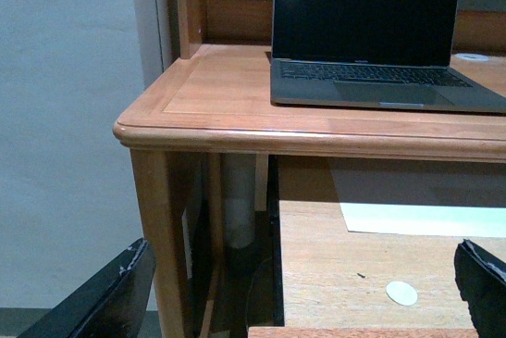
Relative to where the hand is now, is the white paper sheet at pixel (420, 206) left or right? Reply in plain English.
The white paper sheet? right.
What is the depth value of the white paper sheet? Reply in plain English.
40 cm.
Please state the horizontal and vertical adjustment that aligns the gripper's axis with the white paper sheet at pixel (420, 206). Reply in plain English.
The gripper should go 15 cm right and 16 cm down.
